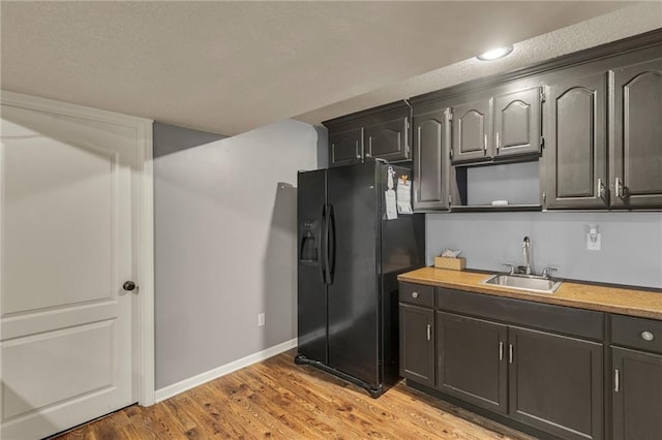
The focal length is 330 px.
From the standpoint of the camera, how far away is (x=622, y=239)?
7.20ft

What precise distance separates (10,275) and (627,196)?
12.0 ft

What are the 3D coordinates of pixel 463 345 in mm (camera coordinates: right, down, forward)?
(936, 885, 2312)

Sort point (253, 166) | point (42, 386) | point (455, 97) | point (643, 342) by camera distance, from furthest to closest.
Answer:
point (253, 166) → point (455, 97) → point (42, 386) → point (643, 342)

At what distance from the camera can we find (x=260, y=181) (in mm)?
3164

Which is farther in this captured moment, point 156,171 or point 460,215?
point 460,215

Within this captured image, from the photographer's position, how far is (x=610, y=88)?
6.49 ft

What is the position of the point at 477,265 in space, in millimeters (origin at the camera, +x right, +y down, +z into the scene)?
(1269, 399, 2846)

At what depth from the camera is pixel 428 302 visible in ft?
8.12

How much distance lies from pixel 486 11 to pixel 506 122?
1363mm

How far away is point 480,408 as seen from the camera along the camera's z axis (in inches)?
89.7

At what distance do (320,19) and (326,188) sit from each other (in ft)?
5.67

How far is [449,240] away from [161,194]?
2452mm

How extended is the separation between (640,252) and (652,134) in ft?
2.52

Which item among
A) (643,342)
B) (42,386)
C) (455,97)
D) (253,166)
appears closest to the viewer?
(643,342)

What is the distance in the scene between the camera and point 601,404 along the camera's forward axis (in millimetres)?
1800

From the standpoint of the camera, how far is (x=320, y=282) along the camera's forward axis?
2.93 m

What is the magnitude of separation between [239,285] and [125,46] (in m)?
2.10

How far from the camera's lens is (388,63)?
1.56 m

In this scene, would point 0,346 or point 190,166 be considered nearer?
point 0,346

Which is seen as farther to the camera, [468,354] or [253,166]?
[253,166]

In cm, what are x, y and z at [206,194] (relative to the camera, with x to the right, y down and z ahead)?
(-105, -21, 276)

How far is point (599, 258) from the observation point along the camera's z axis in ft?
7.46
